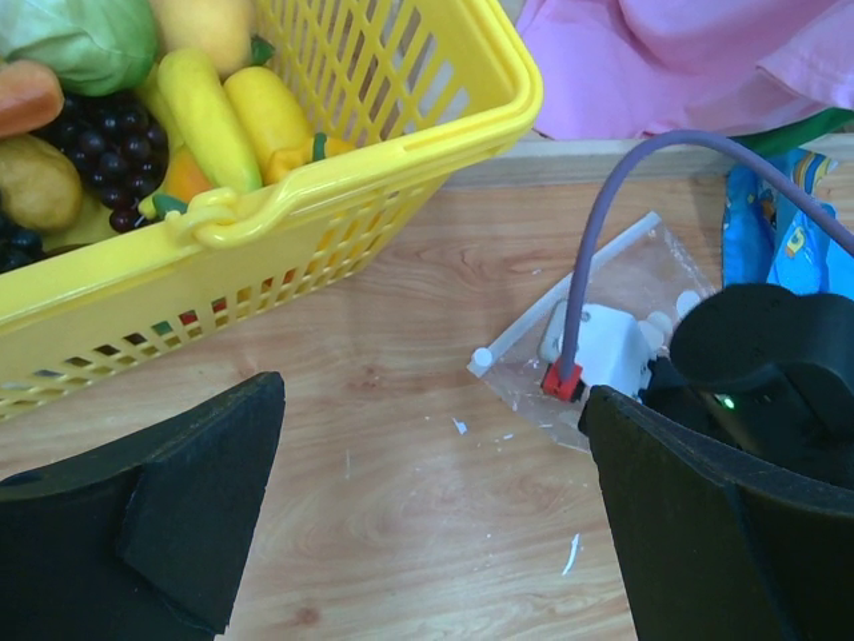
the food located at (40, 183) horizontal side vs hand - Left
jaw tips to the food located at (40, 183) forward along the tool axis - 0.187 metres
